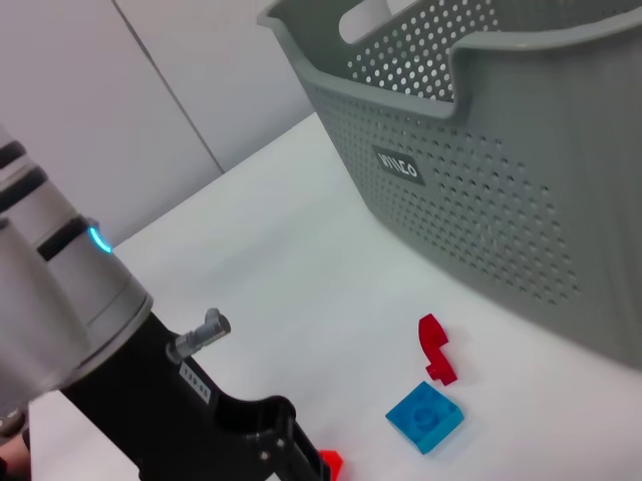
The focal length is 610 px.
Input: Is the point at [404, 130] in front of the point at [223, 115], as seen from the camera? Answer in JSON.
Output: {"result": true}
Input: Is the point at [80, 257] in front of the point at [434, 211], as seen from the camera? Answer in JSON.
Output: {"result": true}
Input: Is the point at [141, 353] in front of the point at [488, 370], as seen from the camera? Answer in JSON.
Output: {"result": true}
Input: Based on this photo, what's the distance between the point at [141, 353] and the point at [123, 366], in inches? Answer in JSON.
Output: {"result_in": 0.3}
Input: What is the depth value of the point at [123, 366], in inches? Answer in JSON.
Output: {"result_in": 10.1}
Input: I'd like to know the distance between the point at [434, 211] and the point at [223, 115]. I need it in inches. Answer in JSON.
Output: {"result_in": 19.3}
